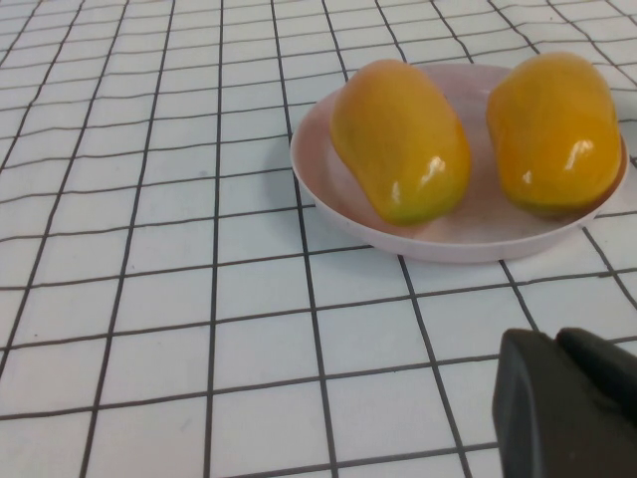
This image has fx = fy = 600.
Query: The mango located at 396,133 — depth, in meters?
Result: The image puts the mango located at 396,133 at a depth of 0.300 m.
Query: The mango located at 396,133 less wide than 0.14 m?
Result: yes
Query: camera to the pink plate distance pls
Measure in meters.
Result: The pink plate appears at a camera distance of 0.309 m.
